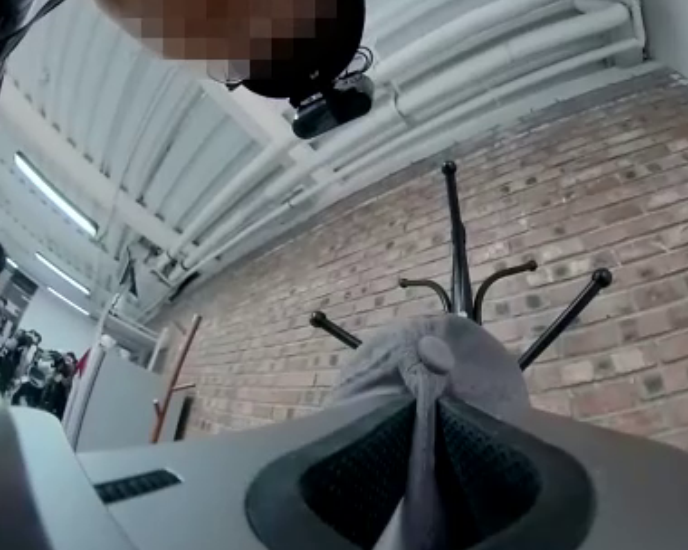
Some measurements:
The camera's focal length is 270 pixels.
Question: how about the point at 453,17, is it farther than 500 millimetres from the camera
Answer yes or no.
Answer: yes

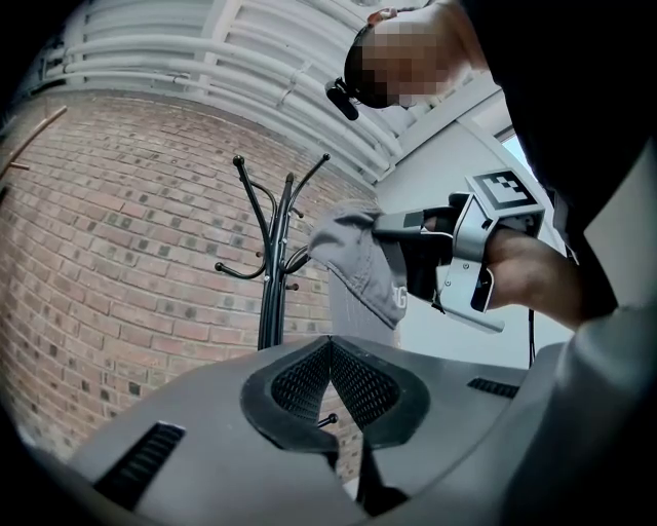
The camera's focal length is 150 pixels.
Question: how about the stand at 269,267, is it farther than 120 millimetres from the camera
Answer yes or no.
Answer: yes

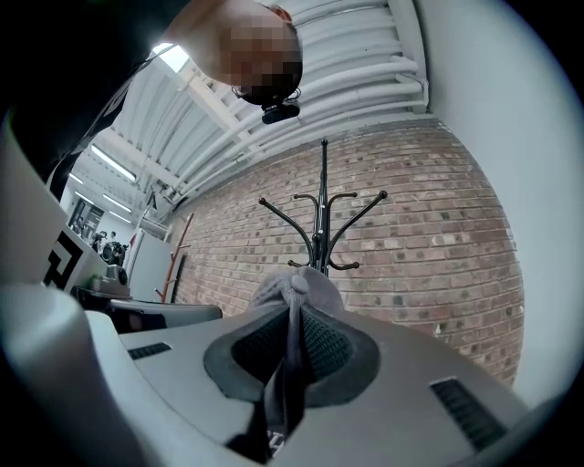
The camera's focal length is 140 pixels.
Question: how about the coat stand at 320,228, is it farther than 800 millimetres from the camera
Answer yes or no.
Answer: no

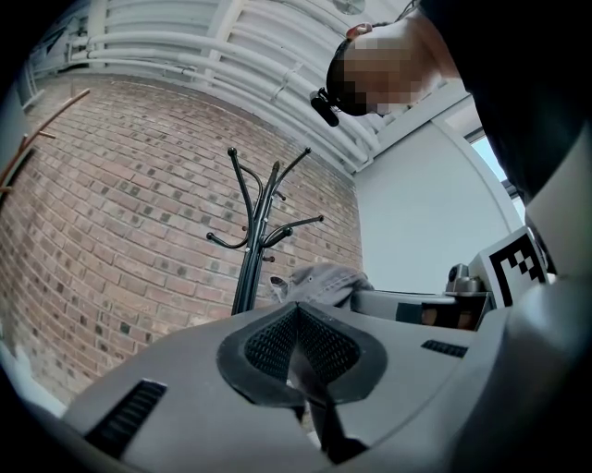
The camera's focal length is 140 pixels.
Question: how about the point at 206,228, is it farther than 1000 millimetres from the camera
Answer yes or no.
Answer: no

